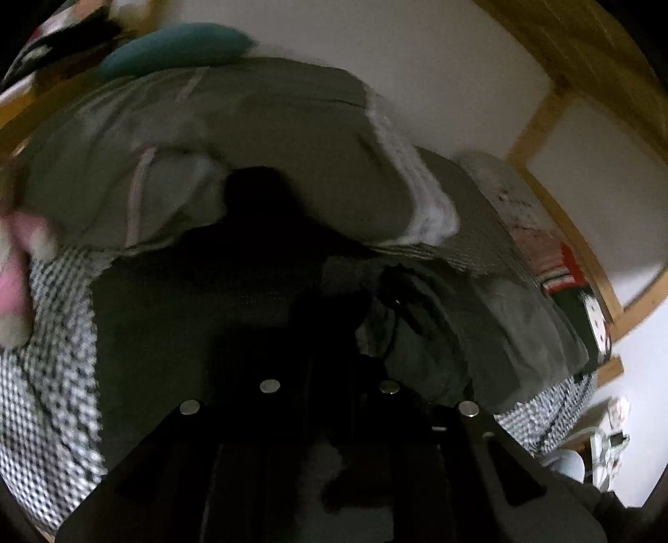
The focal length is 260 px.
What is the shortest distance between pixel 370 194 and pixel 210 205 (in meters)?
0.253

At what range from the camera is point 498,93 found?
2.657 ft

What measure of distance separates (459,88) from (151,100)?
3.897ft

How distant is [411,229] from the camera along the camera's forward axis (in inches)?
18.24

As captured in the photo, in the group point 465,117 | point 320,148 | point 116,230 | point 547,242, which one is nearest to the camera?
point 116,230

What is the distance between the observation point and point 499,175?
3.249ft

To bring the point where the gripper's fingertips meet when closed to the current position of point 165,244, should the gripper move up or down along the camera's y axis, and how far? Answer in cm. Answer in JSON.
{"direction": "up", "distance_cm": 7.9}

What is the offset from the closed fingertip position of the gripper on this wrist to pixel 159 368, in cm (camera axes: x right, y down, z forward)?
(-15.2, 4.6, 4.8)

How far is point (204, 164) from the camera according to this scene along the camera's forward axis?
0.308 metres

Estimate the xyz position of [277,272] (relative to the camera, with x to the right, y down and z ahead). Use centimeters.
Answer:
(-6.3, -0.6, 29.7)

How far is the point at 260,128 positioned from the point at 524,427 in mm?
726

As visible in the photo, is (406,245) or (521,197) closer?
(406,245)

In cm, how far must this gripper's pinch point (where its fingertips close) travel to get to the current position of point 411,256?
36.3

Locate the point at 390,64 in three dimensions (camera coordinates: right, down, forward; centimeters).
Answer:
(23.9, -86.9, 76.1)

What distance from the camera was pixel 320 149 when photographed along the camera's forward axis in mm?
373

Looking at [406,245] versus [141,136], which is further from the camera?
[406,245]

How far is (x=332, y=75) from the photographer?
668mm

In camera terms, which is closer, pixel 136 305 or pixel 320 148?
pixel 136 305

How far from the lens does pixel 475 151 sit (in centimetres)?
113.0

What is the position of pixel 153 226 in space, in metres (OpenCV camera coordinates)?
(-0.244, -0.070, 0.285)

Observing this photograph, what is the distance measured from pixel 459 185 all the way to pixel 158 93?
1.068 meters

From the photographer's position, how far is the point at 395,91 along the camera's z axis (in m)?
0.878

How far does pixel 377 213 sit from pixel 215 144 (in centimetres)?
27.2

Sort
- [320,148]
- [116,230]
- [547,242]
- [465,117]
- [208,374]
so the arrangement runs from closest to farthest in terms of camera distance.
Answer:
1. [208,374]
2. [116,230]
3. [320,148]
4. [547,242]
5. [465,117]

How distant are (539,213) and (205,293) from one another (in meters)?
1.245

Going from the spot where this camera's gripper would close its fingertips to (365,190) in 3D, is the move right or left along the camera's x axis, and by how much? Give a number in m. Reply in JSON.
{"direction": "right", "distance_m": 0.054}

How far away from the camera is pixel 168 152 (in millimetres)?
288
